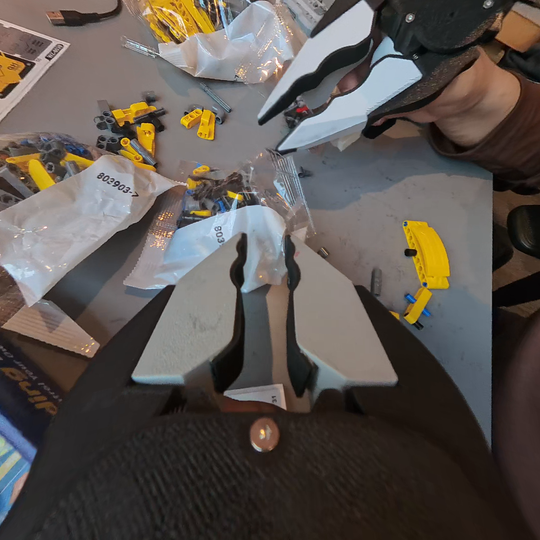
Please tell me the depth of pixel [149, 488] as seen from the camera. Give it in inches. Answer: Close to 1.8 inches.
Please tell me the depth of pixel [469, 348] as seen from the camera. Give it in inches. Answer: Close to 8.8 inches.
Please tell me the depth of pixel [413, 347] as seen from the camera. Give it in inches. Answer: Close to 2.9 inches.
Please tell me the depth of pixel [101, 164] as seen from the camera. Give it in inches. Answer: Close to 6.2 inches.
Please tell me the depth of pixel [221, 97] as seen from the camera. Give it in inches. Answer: Close to 10.1 inches.
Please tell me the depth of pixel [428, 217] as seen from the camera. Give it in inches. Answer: Close to 10.7 inches.
